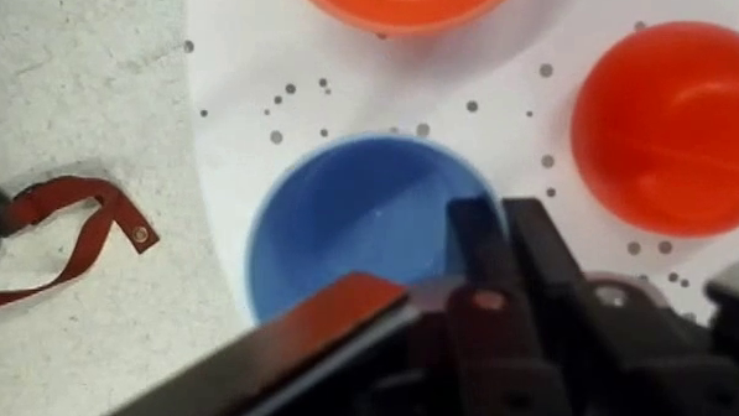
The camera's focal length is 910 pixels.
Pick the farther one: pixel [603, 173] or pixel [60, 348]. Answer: pixel [60, 348]
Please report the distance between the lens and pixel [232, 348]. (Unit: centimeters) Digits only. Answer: 12
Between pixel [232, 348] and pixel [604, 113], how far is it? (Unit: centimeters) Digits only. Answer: 11
